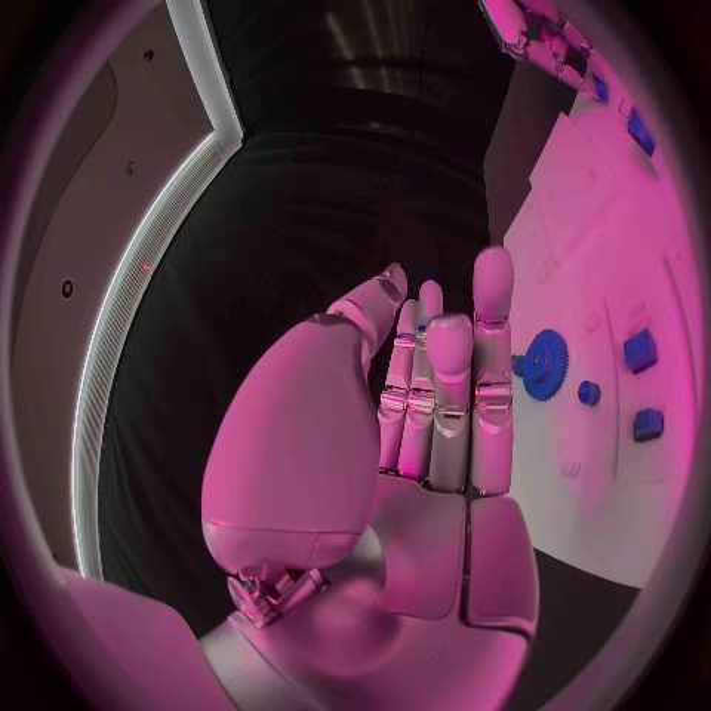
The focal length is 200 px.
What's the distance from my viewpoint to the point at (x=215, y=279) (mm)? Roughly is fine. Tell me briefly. 741 millimeters or so.
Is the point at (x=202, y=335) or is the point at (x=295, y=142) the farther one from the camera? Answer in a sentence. My answer is the point at (x=295, y=142).
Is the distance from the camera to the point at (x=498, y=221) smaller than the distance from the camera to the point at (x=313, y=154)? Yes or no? Yes
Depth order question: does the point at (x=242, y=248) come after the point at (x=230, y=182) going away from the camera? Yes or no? No
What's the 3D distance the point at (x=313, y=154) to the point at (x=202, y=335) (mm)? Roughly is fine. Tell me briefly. Roughly 926 millimeters.
